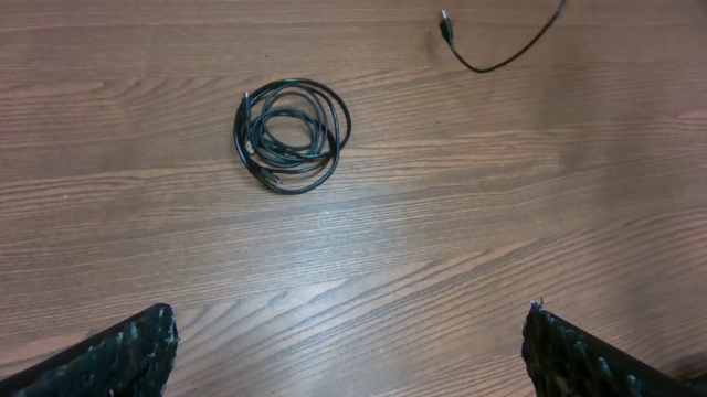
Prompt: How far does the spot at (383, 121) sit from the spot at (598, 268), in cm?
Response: 34.6 centimetres

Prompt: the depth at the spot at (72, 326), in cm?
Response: 32.8 centimetres

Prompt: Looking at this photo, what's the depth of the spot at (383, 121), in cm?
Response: 48.8 centimetres

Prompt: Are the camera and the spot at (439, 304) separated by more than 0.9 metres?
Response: no

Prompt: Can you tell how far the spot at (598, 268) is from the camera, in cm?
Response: 47.3 centimetres

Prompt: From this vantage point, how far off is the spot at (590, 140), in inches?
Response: 21.9 inches

